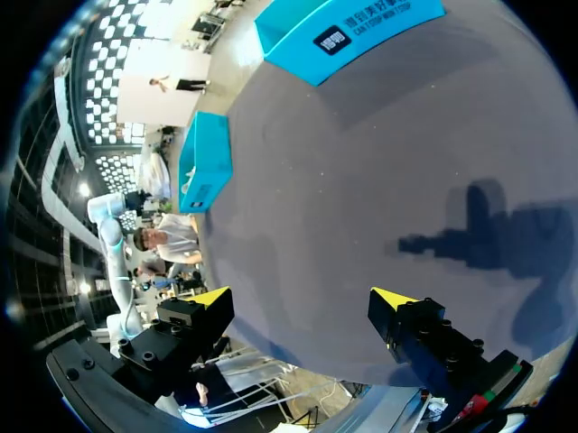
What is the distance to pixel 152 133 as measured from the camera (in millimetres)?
5234

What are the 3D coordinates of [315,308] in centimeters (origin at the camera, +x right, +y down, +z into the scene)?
(3.0, 18.7, 37.6)

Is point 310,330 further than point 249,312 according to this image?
No

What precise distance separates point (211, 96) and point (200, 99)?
1343 millimetres

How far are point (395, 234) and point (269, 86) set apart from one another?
52.8 cm

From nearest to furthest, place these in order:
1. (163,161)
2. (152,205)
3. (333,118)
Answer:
1. (333,118)
2. (163,161)
3. (152,205)

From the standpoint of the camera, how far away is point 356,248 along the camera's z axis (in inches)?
12.07

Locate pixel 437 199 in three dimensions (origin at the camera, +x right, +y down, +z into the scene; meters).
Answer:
(0.184, -0.030, 0.209)

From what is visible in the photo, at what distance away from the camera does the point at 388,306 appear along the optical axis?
0.265 feet

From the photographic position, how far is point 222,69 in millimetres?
3107

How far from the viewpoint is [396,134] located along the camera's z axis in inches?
9.48

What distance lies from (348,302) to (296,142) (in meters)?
0.345

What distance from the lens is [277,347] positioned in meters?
0.493

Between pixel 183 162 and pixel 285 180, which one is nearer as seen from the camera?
pixel 285 180

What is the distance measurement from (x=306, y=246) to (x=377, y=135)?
251 mm

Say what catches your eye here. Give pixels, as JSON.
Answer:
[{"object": "teal box", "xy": [352, 37]}]

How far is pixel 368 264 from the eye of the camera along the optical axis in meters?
0.290

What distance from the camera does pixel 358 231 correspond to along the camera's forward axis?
0.988ft
